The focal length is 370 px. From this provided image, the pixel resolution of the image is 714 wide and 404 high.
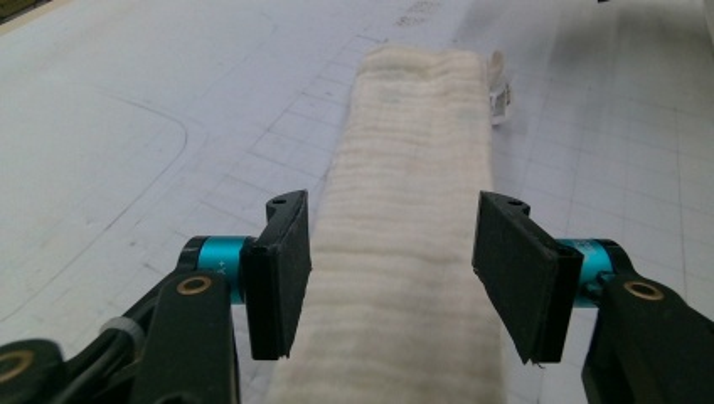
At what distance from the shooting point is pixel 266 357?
7.6 cm

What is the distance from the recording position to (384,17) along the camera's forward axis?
29.5cm

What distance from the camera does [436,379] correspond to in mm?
133

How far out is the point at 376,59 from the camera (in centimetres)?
25.7

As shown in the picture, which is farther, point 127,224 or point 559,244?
point 127,224

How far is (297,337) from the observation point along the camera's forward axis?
5.63 inches

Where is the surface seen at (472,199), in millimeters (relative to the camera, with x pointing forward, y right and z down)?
(181, 57, -1)

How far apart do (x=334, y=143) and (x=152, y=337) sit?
163mm

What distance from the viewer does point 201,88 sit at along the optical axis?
0.244 metres

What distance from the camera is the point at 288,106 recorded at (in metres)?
0.229

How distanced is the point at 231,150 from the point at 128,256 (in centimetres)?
7.6

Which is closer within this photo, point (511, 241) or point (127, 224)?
point (511, 241)

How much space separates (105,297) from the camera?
0.155m

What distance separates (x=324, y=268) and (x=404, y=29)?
0.691 ft

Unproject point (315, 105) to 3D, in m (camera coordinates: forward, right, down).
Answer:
(0.229, -0.026, -0.061)

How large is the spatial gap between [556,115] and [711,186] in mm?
82

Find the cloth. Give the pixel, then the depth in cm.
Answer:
(404,244), 16.7 cm

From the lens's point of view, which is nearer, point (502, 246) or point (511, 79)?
point (502, 246)
